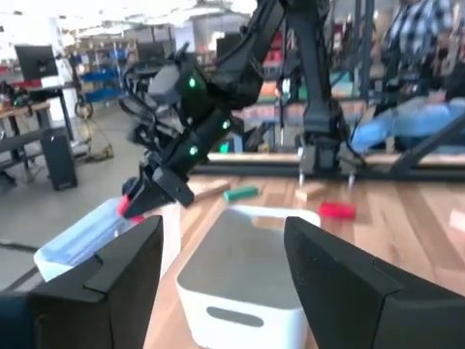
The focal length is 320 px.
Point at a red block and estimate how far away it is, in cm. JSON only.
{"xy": [335, 209], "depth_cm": 57.4}
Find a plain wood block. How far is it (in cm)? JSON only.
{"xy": [311, 189], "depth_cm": 67.3}
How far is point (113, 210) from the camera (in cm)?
55.8
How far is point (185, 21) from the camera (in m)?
4.433
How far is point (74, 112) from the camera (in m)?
4.797
